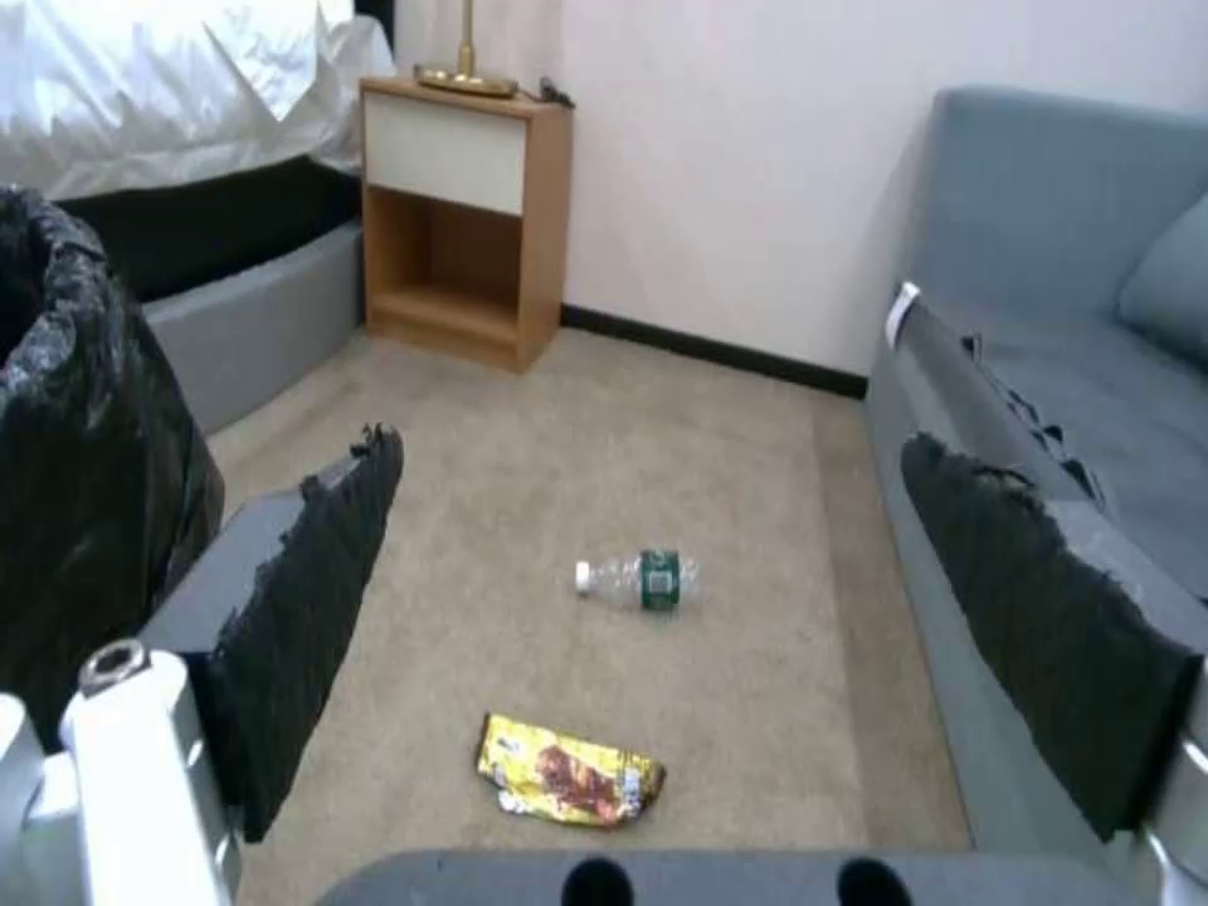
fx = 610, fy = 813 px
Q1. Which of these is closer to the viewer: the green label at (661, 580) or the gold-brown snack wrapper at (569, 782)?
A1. the gold-brown snack wrapper

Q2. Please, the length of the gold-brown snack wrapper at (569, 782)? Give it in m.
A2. 0.188 meters

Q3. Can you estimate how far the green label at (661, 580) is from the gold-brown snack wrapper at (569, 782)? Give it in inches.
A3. 10.9 inches

